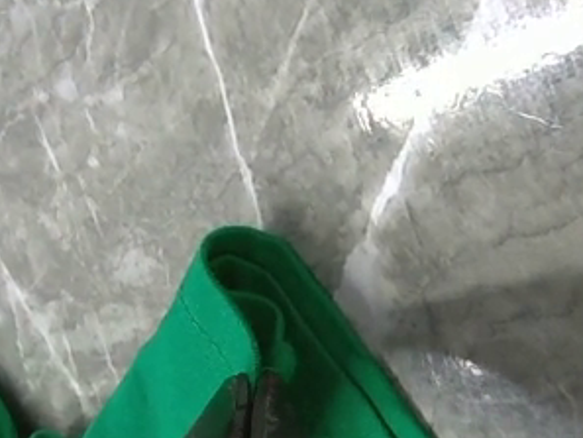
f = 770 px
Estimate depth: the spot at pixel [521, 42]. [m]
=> about 0.115 m
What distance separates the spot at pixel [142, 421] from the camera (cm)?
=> about 20.3 cm
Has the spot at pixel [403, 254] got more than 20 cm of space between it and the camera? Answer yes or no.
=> no
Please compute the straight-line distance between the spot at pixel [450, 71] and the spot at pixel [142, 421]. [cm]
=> about 12.8 cm
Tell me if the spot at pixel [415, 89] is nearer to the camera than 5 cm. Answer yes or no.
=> no
